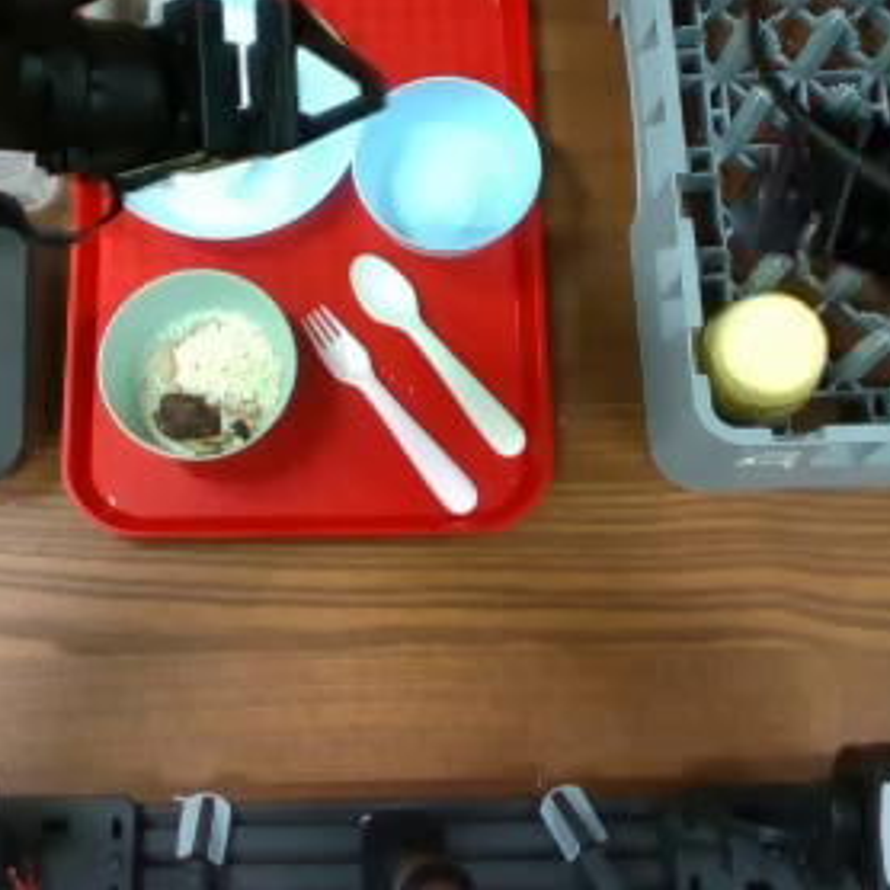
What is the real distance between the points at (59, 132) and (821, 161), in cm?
31.9
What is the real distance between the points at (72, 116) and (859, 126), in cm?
32.3
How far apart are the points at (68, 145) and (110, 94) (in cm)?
2.7
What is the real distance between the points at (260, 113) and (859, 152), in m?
0.25
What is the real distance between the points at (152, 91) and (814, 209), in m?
0.28
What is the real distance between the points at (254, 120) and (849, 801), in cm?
43.6
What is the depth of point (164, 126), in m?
0.59
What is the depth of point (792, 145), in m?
0.62
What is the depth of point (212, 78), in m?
0.58
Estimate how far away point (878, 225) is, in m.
0.61
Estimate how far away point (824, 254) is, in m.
0.61
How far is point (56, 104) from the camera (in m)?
0.56
